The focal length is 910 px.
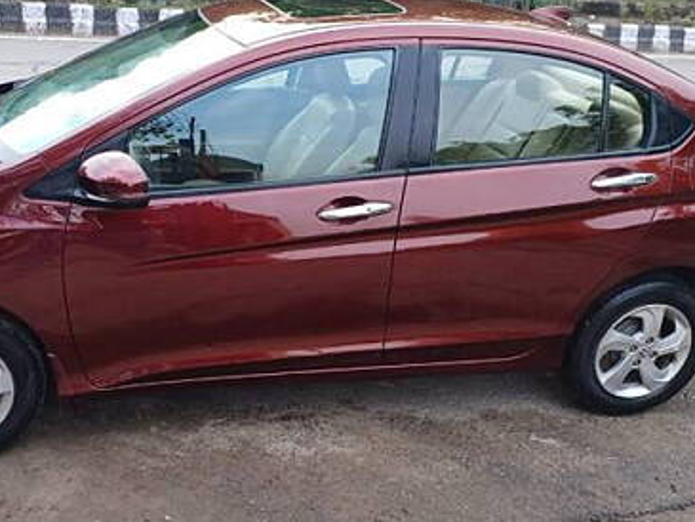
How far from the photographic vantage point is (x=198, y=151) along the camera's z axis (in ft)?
10.2

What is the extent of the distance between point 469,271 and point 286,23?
1.14 meters

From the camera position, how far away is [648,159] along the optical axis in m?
3.57

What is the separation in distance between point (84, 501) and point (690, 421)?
8.18 ft

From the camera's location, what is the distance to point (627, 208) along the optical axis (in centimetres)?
354

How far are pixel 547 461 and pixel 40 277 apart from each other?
6.48 feet

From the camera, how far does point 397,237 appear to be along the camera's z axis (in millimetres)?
3253

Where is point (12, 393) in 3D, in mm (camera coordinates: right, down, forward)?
(-1142, 451, 3019)

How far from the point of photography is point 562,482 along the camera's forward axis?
3356 mm

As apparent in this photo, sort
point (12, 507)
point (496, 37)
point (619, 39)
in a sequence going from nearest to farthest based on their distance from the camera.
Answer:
point (12, 507) < point (496, 37) < point (619, 39)

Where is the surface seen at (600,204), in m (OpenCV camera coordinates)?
(0.95, -0.21, 3.50)

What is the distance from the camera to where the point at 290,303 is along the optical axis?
3.21 metres

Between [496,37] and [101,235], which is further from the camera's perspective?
[496,37]

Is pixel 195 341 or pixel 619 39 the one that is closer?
pixel 195 341

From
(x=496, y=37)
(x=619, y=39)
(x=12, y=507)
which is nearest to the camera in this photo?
(x=12, y=507)

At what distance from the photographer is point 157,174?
304 cm

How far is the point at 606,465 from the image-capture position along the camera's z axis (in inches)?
138

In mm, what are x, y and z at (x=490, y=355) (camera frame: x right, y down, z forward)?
(562, 375, 3633)

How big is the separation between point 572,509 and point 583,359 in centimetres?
73

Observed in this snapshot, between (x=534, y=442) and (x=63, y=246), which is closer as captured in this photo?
(x=63, y=246)

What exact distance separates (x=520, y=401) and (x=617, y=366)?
1.38 ft

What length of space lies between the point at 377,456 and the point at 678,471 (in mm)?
1156

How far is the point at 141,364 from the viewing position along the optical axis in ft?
10.4
